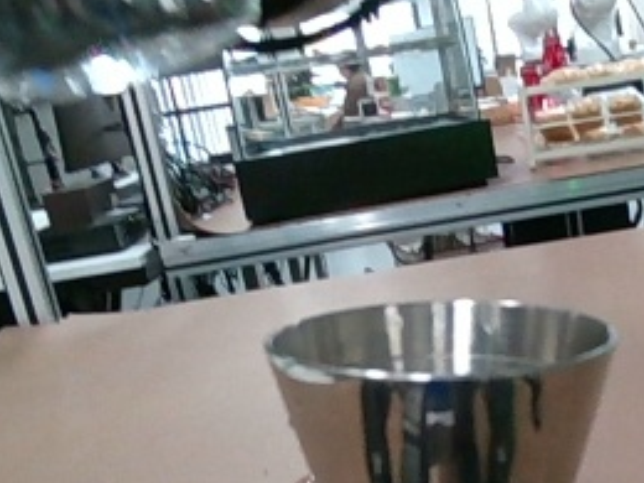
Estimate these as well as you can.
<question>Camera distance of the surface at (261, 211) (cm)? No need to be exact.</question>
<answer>182 centimeters</answer>
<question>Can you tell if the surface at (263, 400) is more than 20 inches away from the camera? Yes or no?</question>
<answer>yes</answer>
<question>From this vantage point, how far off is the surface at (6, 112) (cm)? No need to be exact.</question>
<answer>124 centimeters</answer>
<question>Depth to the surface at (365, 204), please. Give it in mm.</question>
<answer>1826 millimeters</answer>
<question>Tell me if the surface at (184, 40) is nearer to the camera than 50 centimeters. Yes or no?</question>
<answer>yes</answer>
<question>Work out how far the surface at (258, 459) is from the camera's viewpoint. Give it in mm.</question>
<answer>660 millimeters</answer>
